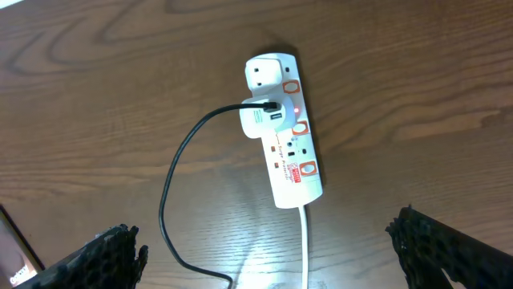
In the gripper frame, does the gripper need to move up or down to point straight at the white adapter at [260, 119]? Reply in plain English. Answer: Go down.
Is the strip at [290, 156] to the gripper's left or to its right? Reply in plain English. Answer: Right, judging by the image.
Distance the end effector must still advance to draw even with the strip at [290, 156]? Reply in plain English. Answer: I'd say 239 mm.
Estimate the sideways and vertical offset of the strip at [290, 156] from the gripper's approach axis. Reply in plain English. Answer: Move 47 mm to the right and 91 mm down.
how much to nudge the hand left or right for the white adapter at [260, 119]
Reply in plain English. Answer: I'd say 7 mm to the right.
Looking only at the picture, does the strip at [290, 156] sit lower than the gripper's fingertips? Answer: No.
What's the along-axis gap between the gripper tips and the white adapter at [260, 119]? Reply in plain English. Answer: The white adapter at [260, 119]: 238 mm.
